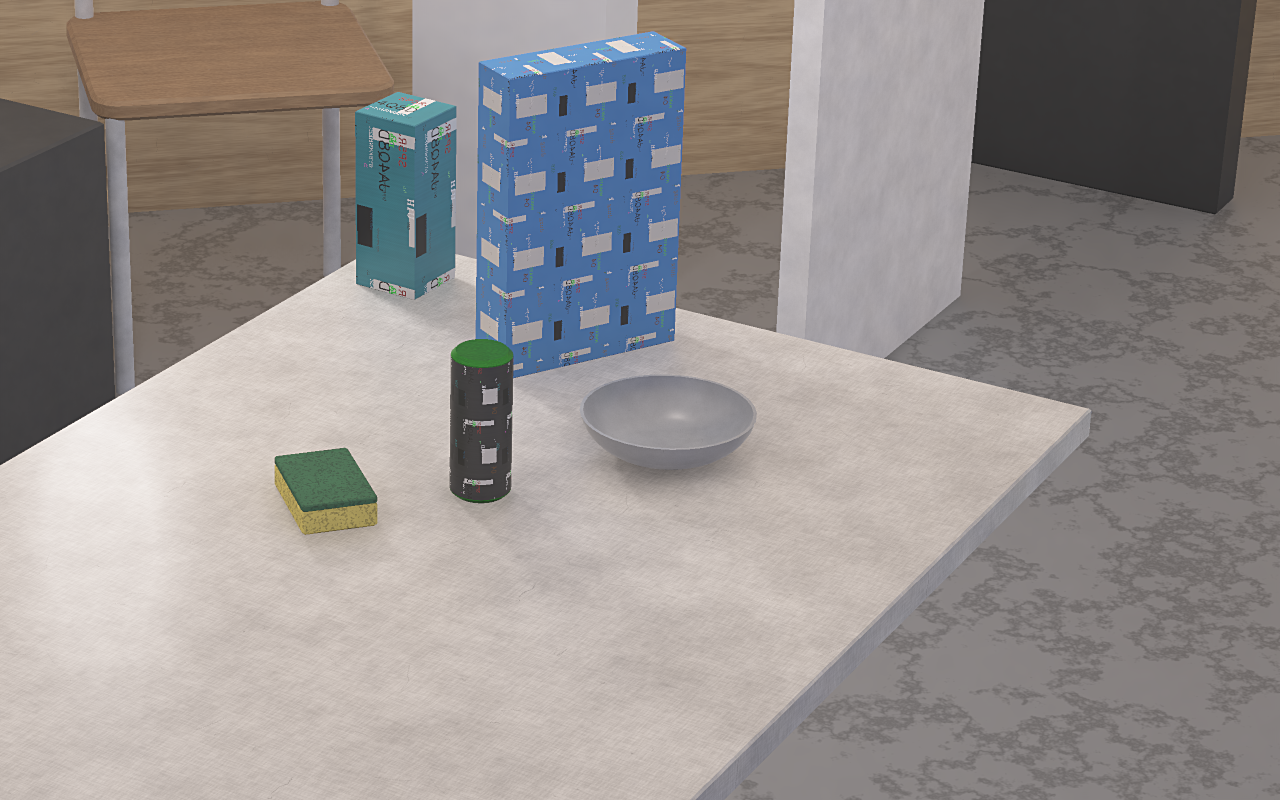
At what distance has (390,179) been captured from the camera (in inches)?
120.50

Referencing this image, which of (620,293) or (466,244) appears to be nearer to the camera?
(620,293)

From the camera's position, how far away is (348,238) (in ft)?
17.297

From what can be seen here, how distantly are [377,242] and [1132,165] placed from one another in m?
2.700

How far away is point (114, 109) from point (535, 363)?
1721 millimetres

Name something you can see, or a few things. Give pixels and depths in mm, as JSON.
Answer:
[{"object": "box", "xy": [579, 199], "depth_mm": 2904}, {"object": "sponge", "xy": [325, 491], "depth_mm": 2654}]

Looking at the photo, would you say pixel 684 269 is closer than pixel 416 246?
No

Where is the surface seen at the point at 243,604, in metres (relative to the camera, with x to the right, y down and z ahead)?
(-0.317, 0.164, 2.529)

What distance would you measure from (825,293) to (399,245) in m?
1.614

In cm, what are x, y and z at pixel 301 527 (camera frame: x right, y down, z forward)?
(-28.3, 10.6, 263.9)

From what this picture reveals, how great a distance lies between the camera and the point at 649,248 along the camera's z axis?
2.970 m

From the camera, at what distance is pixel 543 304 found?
9.600 ft

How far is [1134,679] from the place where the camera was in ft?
13.167

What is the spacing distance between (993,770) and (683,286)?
1.513 m

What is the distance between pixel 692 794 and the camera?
2.293 metres

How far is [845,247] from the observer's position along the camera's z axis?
15.237 ft

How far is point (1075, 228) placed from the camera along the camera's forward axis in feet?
17.785

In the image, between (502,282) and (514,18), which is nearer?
(502,282)
